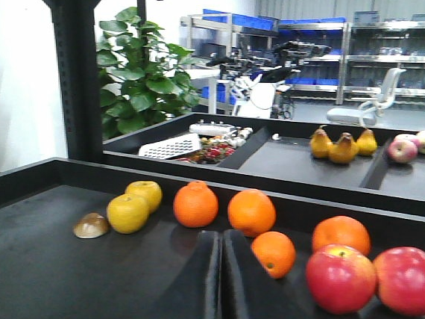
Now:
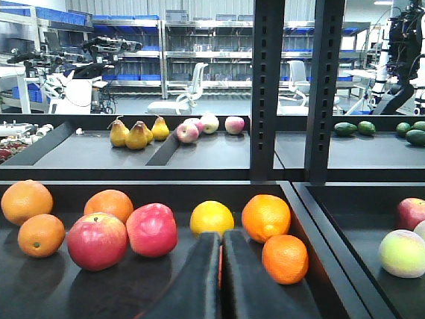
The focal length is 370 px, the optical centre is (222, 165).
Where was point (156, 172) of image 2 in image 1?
[384, 200]
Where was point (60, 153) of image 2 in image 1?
[261, 159]
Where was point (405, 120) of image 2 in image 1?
out of view
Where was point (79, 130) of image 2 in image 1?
[276, 135]
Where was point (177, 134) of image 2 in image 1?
[390, 152]
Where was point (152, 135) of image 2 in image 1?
[358, 149]
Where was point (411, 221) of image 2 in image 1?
out of view
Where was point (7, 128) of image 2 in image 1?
[215, 128]
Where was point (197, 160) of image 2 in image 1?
[423, 188]
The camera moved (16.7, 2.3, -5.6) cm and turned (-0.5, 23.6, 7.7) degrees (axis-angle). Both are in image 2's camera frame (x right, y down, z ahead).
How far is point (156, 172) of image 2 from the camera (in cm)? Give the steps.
Same point in image 1: (384, 200)
Lens distortion: small
Without the rotation = (384, 200) rotated by (0.5, -23.6, -7.7) degrees = (225, 184)
Parallax in x = 225 − 156 = 69 px
Pixels from centre = 225 − 222 = 3 px
Depth = (focal length × move right − pixels from centre × move ahead) ÷ parallax = (370 × 16.7 − 3 × (-5.6)) ÷ 69 = (6179 − (-16.8)) ÷ 69 = 6195.8 ÷ 69 = 89.8 cm
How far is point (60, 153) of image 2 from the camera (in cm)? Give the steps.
Same point in image 1: (261, 159)
Lens distortion: small
Without the rotation = (261, 159) rotated by (0.5, -23.6, -7.7) degrees = (104, 161)
Parallax in x = 104 − 60 = 44 px
Pixels from centre = 104 − 222 = -118 px
Depth = (focal length × move right − pixels from centre × move ahead) ÷ parallax = (370 × 16.7 − (-118) × (-5.6)) ÷ 44 = (6179 − 660.8) ÷ 44 = 5518.2 ÷ 44 = 125.4 cm
